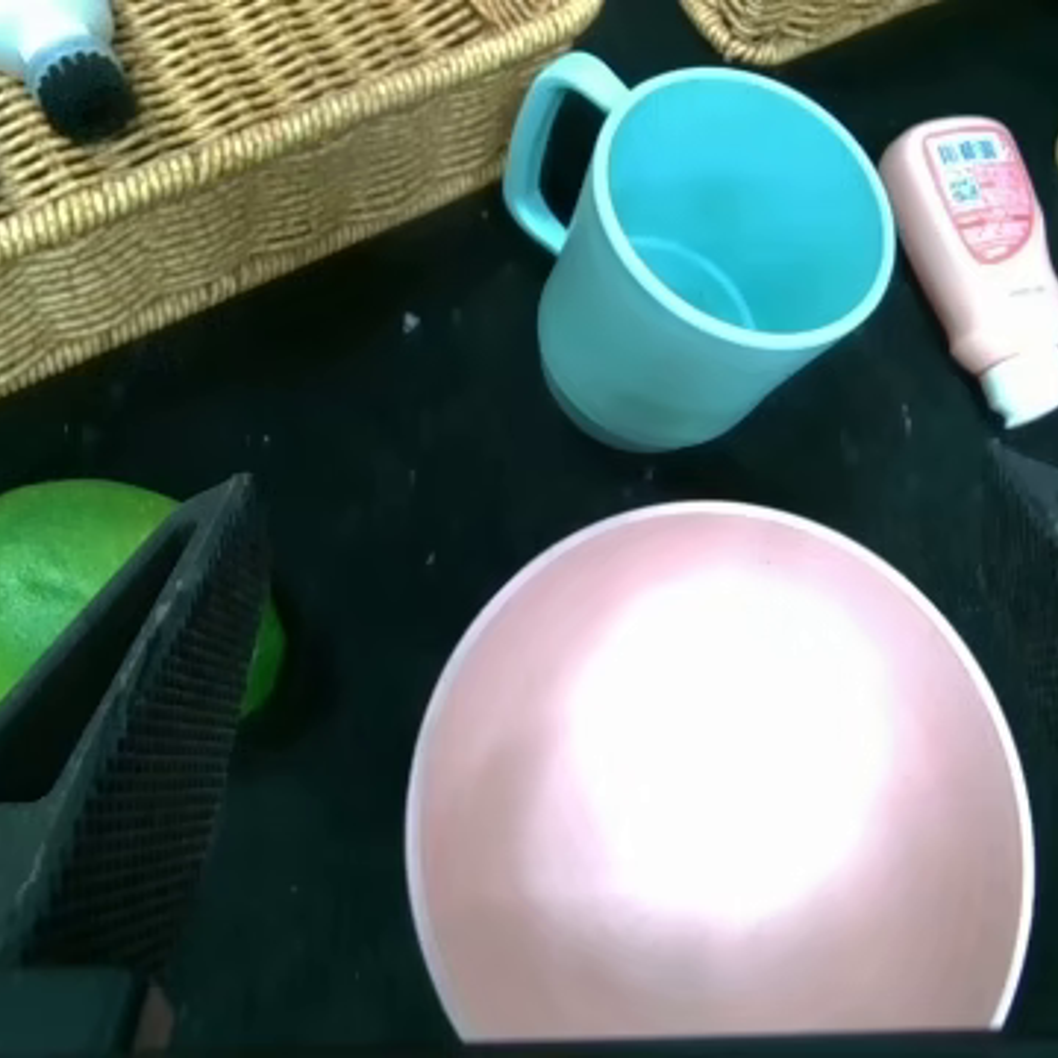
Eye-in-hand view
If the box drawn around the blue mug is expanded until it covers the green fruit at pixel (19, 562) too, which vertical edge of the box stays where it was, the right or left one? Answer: Right
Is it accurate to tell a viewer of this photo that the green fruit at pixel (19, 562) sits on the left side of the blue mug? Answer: Yes
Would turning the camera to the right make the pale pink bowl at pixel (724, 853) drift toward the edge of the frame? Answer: No
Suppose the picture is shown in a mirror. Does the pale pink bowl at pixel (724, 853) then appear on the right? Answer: No
